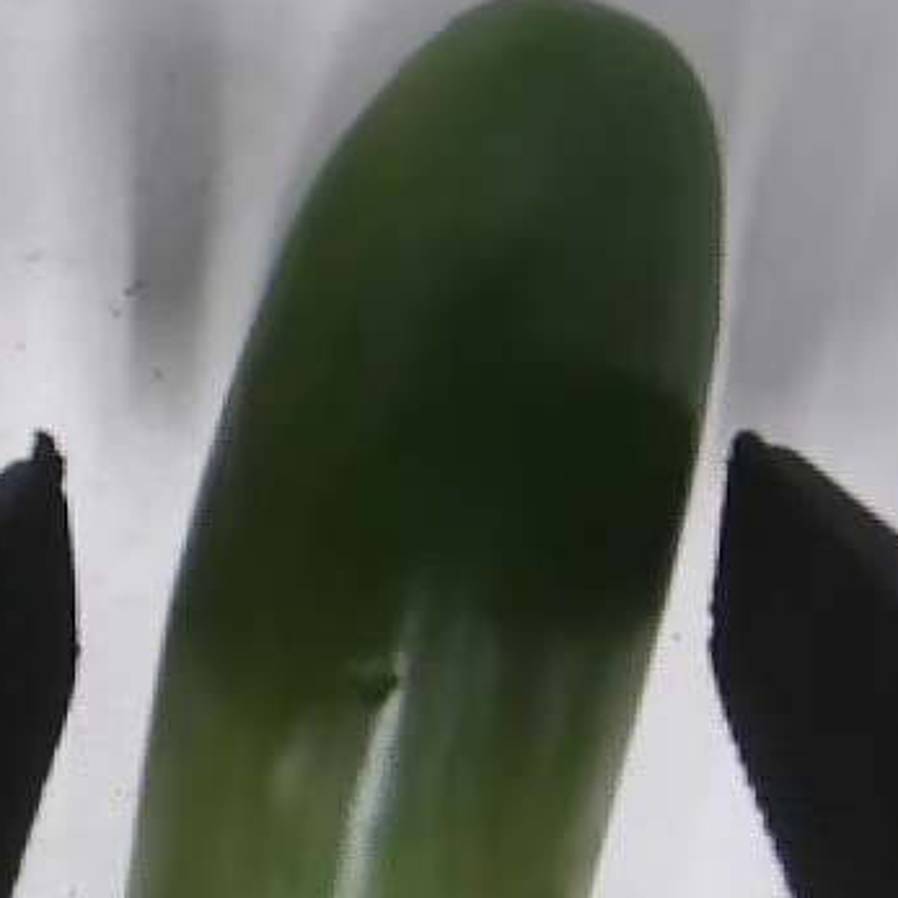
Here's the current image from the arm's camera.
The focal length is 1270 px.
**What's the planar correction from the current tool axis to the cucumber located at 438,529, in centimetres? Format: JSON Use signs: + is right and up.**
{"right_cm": 0.4, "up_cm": 0.5}

